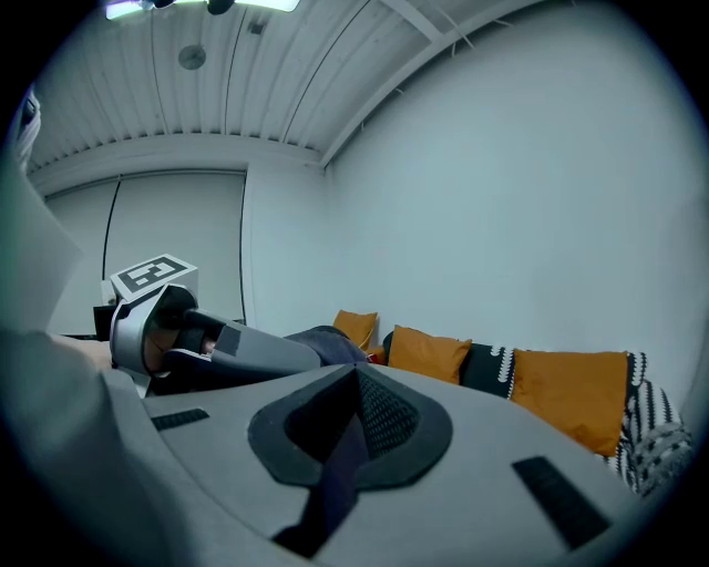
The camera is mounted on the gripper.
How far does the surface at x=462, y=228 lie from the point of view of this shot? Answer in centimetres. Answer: 87.2 cm
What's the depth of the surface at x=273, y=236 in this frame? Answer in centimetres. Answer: 171.0 cm
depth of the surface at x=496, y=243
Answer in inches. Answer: 28.4 in
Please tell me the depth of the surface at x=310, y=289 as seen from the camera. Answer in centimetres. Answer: 189.9 cm
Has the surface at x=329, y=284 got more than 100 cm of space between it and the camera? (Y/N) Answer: Y
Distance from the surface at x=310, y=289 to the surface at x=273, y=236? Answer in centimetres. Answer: 73.6 cm
